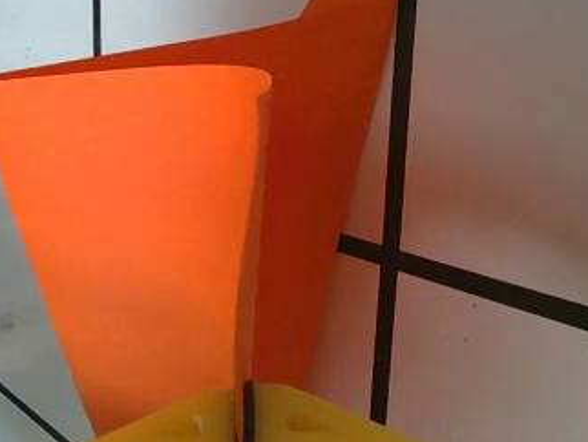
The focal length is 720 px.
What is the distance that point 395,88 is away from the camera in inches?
5.19

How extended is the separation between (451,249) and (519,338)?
18 millimetres

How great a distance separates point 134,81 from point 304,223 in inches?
1.68

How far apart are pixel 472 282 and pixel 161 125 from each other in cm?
6.0

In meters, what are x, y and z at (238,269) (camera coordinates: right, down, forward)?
(-0.009, 0.007, 0.111)

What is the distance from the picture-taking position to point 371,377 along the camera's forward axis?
0.487ft

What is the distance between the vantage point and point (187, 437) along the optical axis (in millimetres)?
78

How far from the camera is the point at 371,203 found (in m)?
0.140

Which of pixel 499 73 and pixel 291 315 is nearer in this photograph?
pixel 499 73

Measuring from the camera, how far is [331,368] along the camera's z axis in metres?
0.156

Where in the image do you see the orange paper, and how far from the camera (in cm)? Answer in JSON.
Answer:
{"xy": [139, 229], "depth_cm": 11.9}

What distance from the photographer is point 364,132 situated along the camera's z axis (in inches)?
5.37

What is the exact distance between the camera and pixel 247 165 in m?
0.104

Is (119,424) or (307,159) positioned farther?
(119,424)

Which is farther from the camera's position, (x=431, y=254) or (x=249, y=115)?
(x=431, y=254)

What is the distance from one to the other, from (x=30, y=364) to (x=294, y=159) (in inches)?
6.84

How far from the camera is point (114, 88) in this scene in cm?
10.9

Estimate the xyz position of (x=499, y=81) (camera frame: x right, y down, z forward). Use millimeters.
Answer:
(33, -23, 118)
